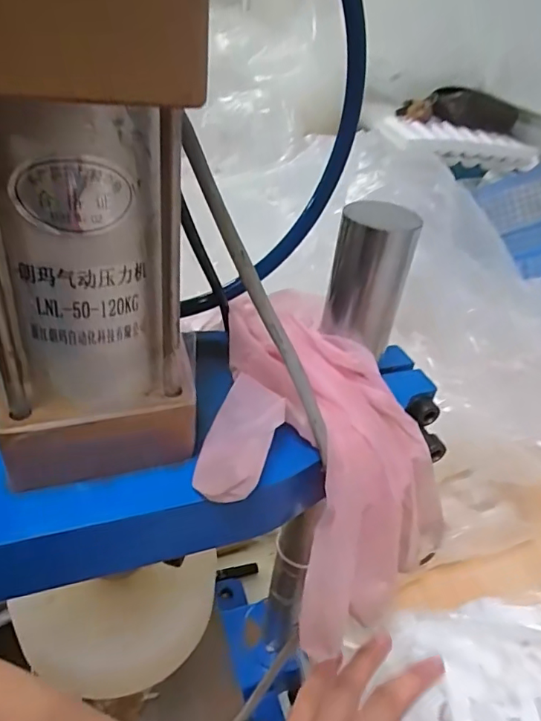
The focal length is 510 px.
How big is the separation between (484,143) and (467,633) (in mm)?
1173

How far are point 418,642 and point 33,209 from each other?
35.2 centimetres

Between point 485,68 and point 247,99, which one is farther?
point 485,68

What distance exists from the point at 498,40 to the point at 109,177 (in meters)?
1.580

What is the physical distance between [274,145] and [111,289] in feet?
3.422

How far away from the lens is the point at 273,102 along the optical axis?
3.528 ft

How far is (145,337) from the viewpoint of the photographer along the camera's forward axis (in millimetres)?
157

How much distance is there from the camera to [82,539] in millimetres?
164

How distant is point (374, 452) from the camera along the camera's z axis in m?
0.196

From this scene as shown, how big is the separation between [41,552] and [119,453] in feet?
0.123

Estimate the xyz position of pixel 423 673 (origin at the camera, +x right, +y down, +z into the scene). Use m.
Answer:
(0.088, 0.180, 0.297)

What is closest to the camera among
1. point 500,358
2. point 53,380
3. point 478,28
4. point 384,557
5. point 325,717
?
point 53,380

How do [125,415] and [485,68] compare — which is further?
[485,68]

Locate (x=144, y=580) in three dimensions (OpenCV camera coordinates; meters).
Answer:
(-0.061, 0.107, 0.250)

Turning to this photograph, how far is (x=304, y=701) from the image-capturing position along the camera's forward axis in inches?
11.95

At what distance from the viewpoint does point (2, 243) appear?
13.3cm

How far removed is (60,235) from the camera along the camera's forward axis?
0.416 ft

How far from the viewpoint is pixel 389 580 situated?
0.224 meters

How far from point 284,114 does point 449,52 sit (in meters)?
0.641

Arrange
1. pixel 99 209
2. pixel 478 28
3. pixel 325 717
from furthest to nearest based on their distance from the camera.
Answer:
pixel 478 28 > pixel 325 717 > pixel 99 209

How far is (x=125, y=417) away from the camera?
164 mm

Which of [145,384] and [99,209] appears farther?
[145,384]

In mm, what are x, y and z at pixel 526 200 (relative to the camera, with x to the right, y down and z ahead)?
(523, -327, 1052)
